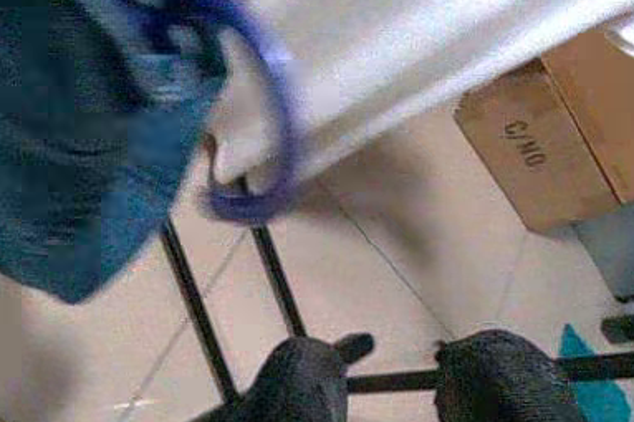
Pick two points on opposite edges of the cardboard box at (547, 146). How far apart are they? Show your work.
Physical span ≈ 19.0 cm
Opposite edges: (494, 176), (578, 130)
Apparent span = √((578 - 494)² + (176 - 130)²) = 96 px
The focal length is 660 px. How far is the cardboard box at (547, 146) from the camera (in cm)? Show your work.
Depth = focal length × physical span / apparent span = 660 × 19.0 / 96 = 130.6 cm
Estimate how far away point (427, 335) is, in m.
1.11
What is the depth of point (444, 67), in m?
0.58
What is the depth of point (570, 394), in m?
0.08
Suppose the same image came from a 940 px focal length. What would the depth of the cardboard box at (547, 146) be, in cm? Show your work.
Depth = focal length × physical span / apparent span = 940 × 19.0 / 96 = 186.0 cm
